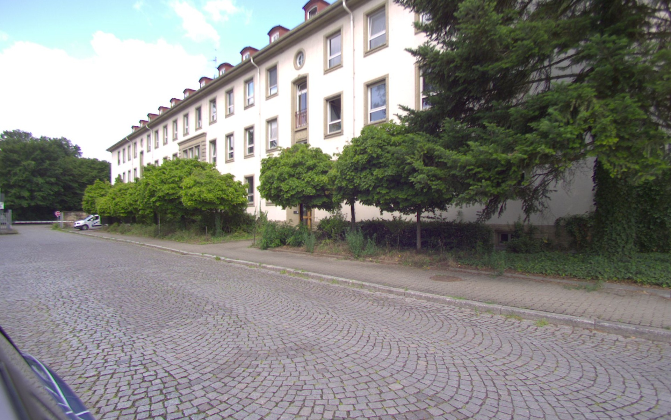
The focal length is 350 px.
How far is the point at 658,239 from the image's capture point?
31.0 feet

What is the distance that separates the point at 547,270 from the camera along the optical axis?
24.6 ft

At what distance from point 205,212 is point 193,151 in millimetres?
13056

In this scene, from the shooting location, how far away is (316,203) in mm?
13875

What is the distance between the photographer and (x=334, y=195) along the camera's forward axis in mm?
14765

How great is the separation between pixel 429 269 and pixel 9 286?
9.53 m

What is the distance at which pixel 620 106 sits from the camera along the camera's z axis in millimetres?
5303

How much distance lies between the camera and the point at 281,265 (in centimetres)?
1052

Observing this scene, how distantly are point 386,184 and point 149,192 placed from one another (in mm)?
15958

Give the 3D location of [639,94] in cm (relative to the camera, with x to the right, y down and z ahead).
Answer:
(457, -165, 516)

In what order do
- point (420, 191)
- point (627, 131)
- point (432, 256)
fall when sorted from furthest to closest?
point (432, 256) > point (420, 191) > point (627, 131)

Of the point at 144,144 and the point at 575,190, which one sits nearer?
the point at 575,190

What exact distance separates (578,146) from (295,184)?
9.41 meters

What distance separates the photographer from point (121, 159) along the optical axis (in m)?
52.6

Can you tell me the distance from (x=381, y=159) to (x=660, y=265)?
6328 mm

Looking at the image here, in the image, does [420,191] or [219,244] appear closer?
[420,191]

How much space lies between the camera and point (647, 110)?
5.06 metres

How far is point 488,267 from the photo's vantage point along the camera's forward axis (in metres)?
8.34

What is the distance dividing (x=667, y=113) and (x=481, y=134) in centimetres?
288

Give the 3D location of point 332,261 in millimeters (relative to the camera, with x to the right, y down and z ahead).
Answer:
(72, 1635, 11212)

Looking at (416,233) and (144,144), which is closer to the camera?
(416,233)

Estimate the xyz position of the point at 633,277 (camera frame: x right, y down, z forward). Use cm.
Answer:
(571, 126, 656)

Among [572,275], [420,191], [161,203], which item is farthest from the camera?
[161,203]
